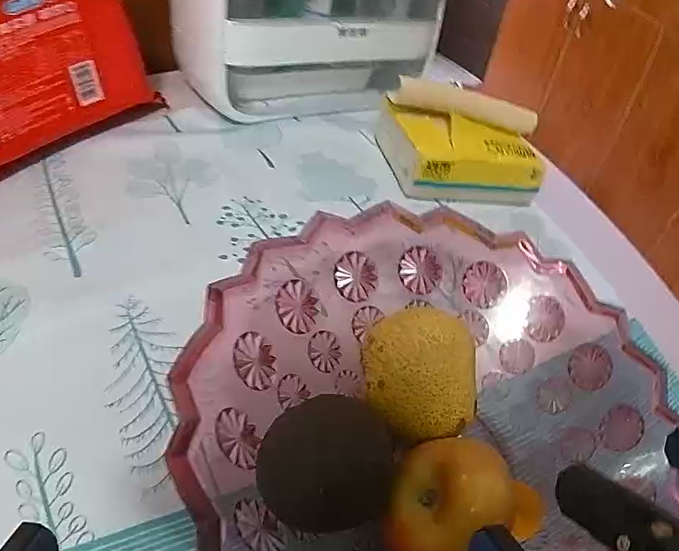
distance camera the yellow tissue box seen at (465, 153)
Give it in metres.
~0.416 metres
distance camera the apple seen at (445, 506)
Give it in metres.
~0.186 metres
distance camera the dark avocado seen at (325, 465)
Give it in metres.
~0.181 metres
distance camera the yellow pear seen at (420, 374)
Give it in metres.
~0.230 metres
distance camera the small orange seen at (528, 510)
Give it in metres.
~0.224 metres
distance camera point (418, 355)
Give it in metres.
~0.234 metres
